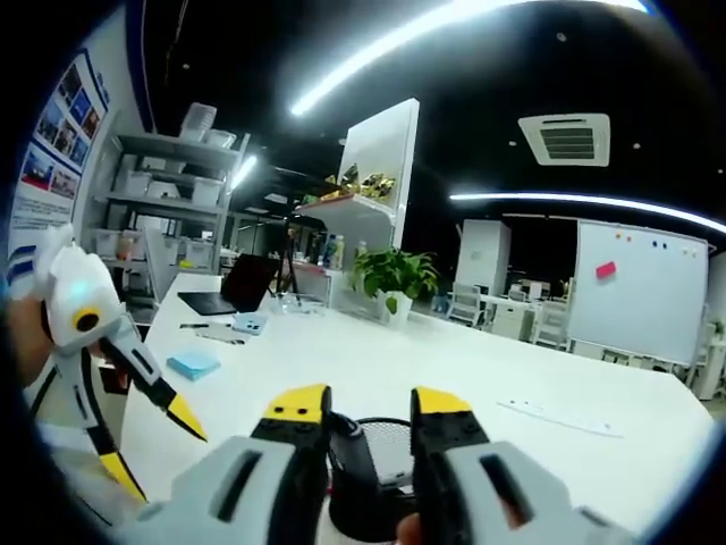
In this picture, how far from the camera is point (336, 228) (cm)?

~158.0cm.

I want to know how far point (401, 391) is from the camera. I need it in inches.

~16.3in.

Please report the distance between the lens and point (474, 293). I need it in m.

~3.047m.

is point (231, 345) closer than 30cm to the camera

Nope.

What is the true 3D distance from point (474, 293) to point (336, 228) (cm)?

~226.4cm.

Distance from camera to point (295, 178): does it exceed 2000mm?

Nope.

